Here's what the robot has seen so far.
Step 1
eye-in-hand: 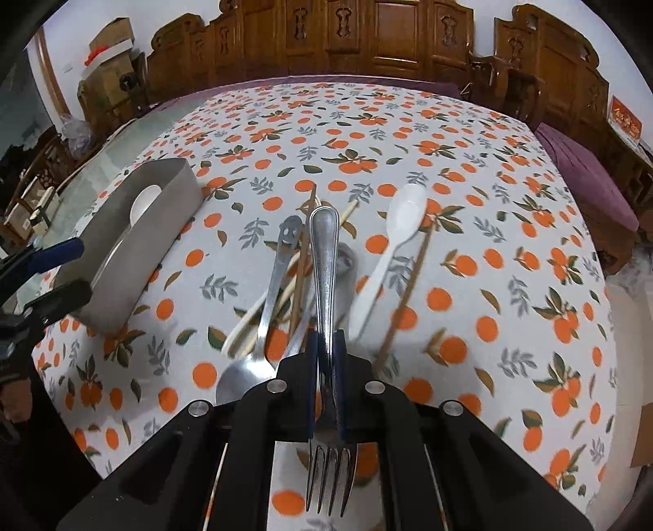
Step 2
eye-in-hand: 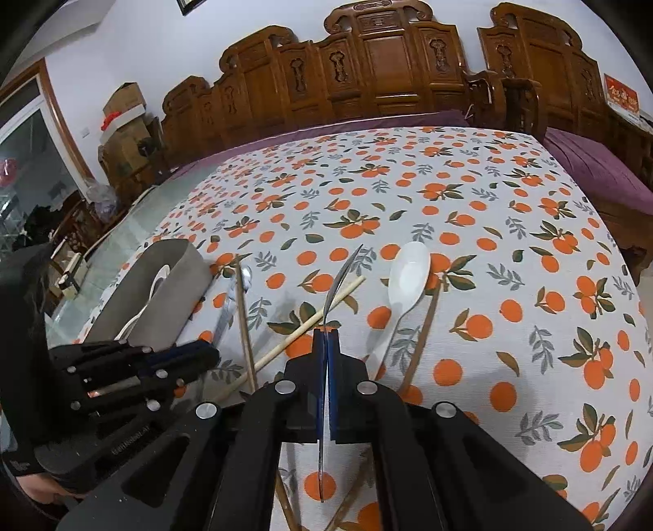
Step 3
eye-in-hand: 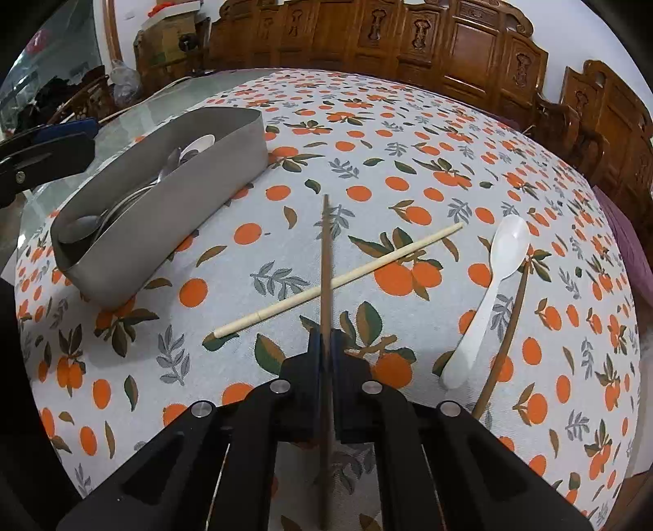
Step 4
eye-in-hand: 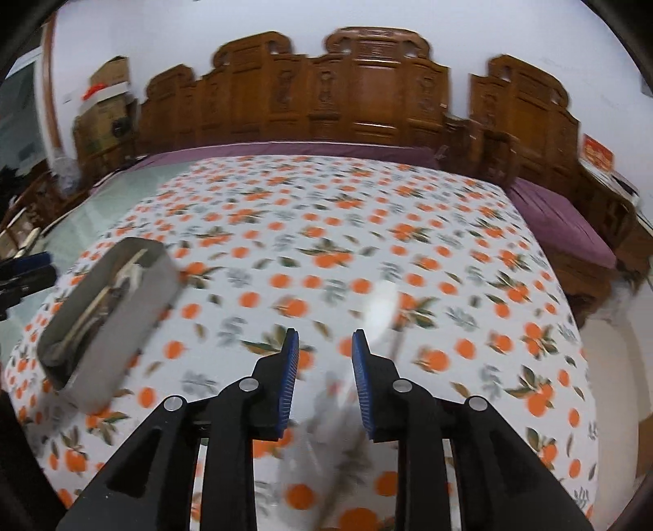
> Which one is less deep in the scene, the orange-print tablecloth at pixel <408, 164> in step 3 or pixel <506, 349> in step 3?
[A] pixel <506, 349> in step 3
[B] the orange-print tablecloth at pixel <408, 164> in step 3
[A]
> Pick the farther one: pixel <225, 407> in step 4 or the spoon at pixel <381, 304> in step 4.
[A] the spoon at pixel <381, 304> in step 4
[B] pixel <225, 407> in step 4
[A]
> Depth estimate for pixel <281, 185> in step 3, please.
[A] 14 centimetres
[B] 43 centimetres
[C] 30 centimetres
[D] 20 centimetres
[D]
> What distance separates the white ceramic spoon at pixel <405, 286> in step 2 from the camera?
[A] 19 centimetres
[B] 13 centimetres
[A]
